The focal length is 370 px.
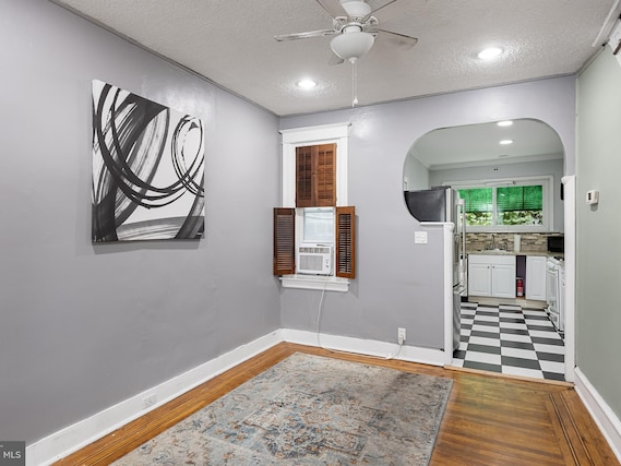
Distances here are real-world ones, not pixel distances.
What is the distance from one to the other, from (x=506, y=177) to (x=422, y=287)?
4.40 meters

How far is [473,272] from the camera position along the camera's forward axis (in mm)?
6296

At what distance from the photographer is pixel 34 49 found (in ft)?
6.22

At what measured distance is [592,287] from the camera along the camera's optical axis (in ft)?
8.78

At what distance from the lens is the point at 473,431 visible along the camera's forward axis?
234 cm

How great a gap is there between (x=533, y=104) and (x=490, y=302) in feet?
12.9

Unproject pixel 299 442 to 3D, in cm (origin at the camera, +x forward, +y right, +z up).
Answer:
(217, -7, -122)

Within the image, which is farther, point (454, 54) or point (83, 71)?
point (454, 54)

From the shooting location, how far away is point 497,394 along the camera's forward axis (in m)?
2.87

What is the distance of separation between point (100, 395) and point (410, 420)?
6.42 feet

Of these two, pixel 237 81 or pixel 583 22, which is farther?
pixel 237 81

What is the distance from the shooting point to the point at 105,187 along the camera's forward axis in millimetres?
2219

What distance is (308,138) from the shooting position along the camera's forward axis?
400 cm

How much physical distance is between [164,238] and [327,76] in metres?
1.82

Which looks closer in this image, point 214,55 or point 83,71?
point 83,71

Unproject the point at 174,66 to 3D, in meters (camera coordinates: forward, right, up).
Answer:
(2.76, -1.03, 1.25)

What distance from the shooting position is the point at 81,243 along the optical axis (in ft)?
6.95

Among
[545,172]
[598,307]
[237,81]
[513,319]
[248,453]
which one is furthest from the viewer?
[545,172]

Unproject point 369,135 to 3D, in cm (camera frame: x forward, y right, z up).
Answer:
(376, 59, 98)

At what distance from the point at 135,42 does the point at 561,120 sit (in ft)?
10.9

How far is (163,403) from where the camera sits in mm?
2622

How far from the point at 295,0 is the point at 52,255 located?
191 centimetres

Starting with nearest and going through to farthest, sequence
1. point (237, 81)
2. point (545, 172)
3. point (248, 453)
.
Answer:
point (248, 453)
point (237, 81)
point (545, 172)
